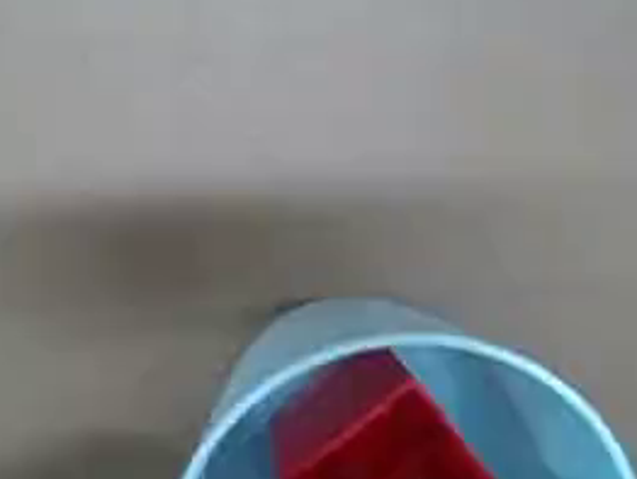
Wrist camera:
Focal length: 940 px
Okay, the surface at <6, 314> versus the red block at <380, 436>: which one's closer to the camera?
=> red block at <380, 436>
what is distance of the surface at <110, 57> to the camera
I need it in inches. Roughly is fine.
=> 8
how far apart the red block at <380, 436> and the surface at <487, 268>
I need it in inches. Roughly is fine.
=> 3
